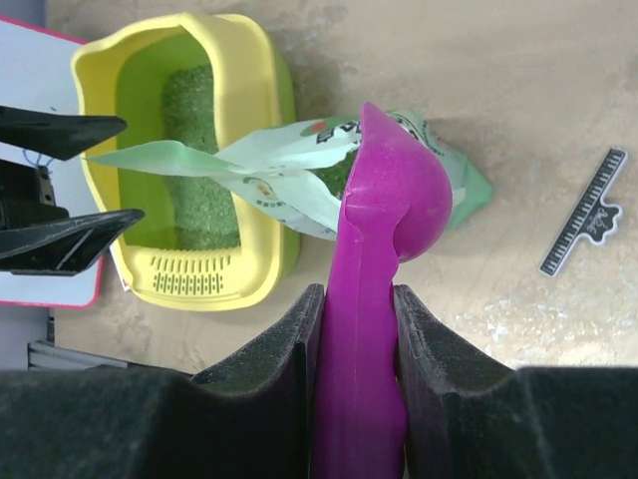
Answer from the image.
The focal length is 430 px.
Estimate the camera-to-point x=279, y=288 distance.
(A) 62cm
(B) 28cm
(A) 62cm
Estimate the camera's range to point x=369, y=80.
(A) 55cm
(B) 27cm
(A) 55cm
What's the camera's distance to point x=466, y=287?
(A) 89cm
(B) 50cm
(B) 50cm
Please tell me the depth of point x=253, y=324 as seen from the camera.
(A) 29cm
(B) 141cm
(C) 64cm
(C) 64cm
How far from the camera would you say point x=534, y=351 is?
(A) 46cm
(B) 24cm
(A) 46cm
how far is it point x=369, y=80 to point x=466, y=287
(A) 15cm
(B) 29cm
(B) 29cm
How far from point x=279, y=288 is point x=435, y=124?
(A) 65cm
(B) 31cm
(B) 31cm
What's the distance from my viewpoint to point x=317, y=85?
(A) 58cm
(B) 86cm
(A) 58cm
